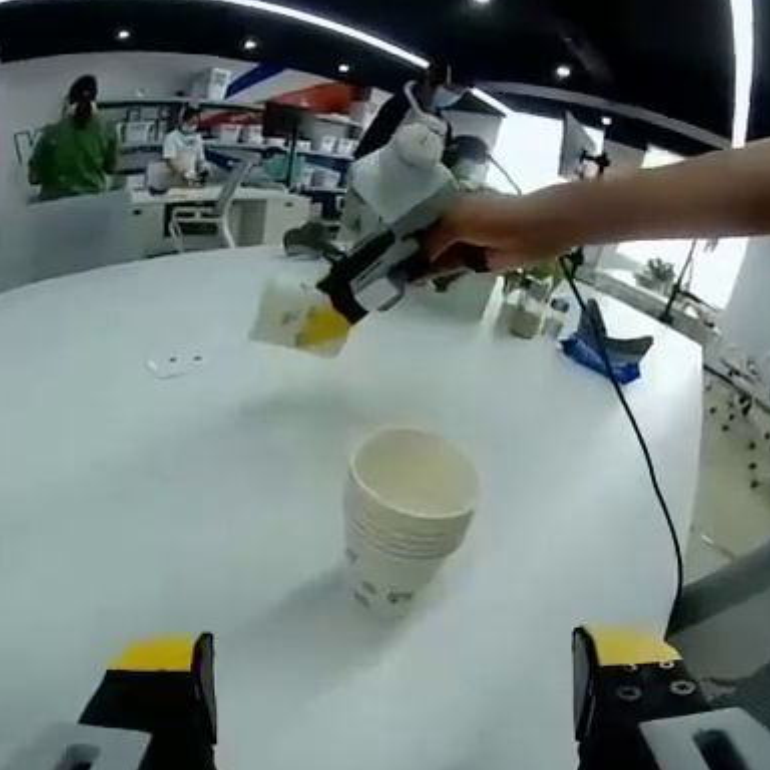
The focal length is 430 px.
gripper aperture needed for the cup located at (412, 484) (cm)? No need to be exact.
6 cm
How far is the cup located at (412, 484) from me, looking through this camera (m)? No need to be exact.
0.26 m
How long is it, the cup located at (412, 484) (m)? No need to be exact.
0.11 m
